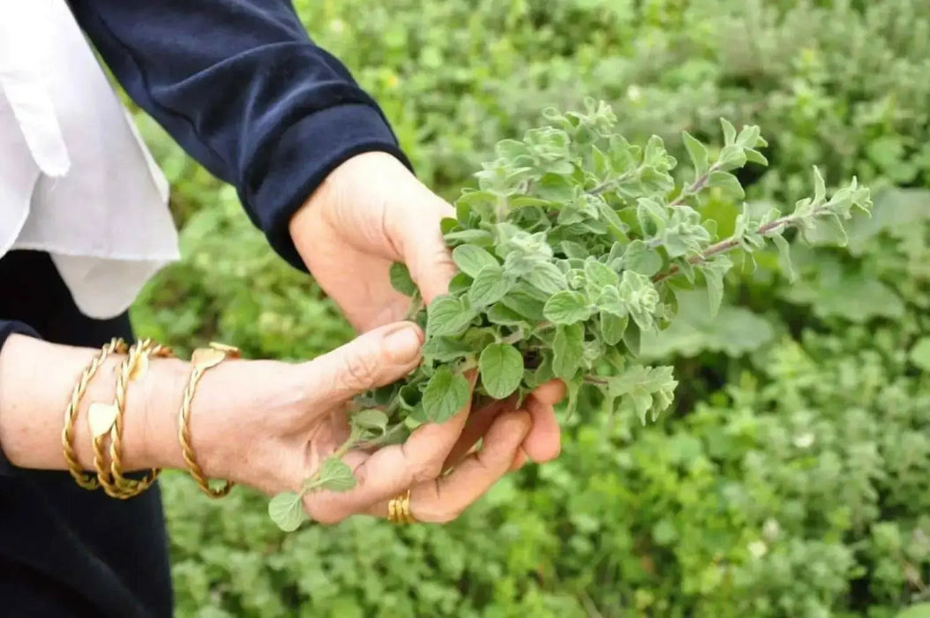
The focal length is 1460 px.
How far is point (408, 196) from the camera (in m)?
0.65
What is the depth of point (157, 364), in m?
0.63
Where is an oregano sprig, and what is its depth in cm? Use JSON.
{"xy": [571, 273], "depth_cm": 55.7}
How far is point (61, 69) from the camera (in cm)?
66.1
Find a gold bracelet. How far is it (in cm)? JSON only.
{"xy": [114, 425], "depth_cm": 60.7}
